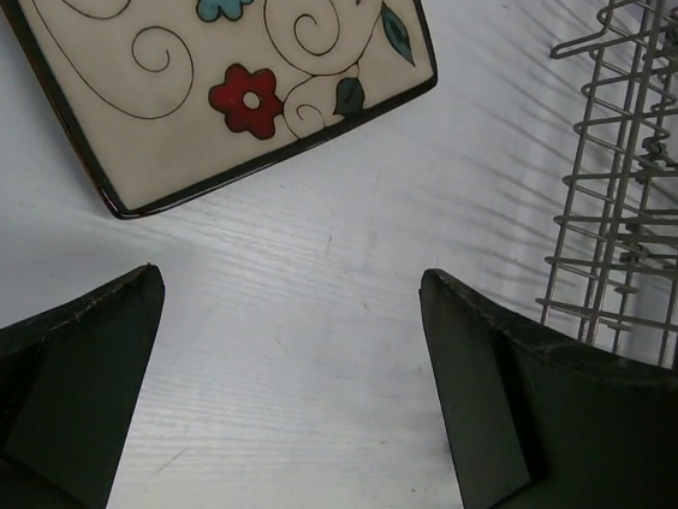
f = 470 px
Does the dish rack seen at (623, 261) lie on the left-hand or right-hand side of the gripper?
My answer: right.
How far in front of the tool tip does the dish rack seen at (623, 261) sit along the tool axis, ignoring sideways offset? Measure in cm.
Approximately 14.0cm.
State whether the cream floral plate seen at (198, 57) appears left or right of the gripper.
Left, I think.
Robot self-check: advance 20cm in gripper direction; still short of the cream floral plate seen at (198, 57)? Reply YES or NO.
NO
